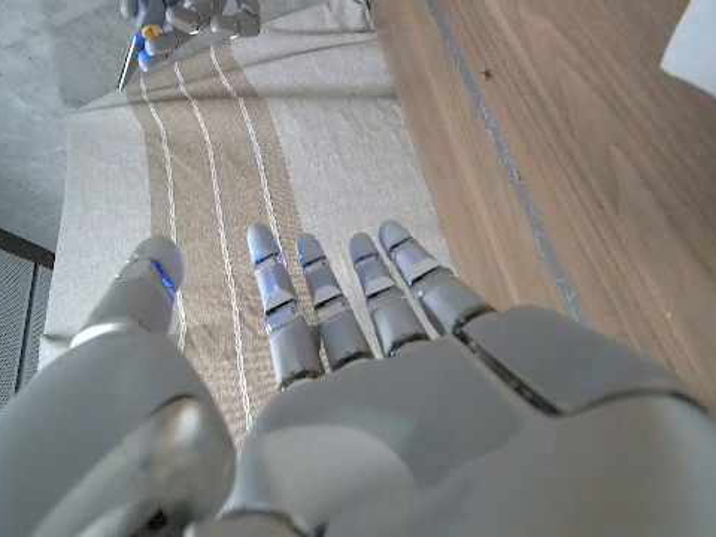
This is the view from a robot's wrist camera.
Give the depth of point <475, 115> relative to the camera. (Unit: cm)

38.5

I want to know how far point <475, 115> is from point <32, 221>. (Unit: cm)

163.5

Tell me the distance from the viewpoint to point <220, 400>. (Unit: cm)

52.4

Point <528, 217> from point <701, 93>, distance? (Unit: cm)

16.0

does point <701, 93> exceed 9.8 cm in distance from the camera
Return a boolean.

True

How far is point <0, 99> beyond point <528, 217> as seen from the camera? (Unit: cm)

45.1

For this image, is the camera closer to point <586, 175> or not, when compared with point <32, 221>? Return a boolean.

True

